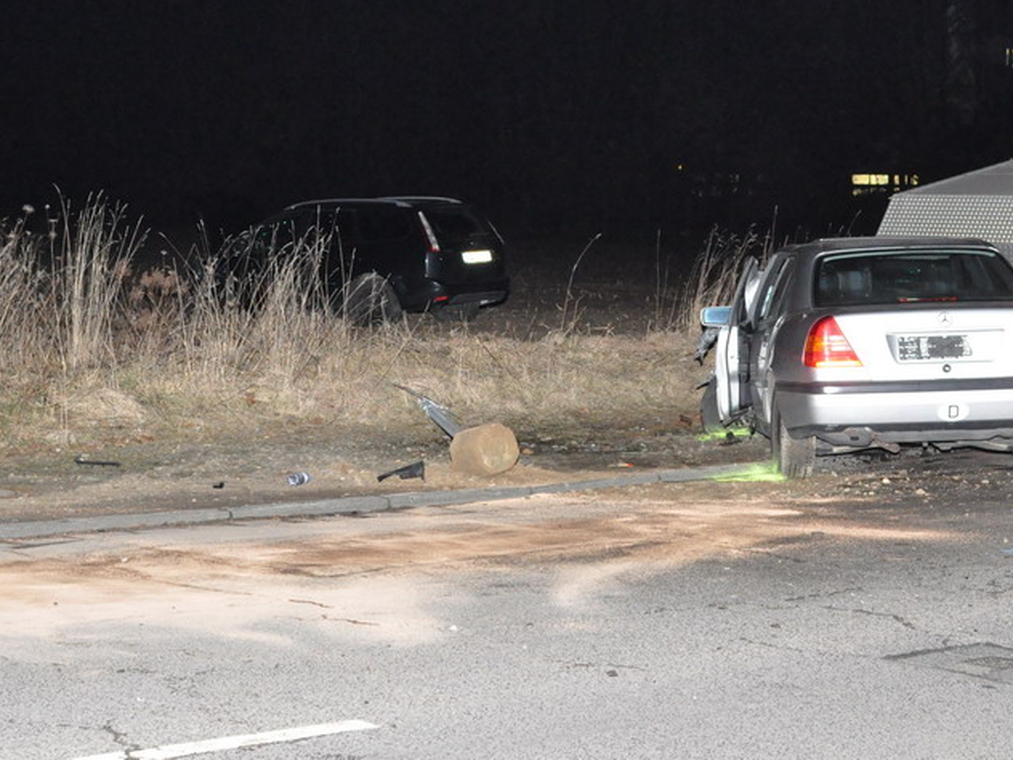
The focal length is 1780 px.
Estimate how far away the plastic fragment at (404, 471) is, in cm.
1196.1
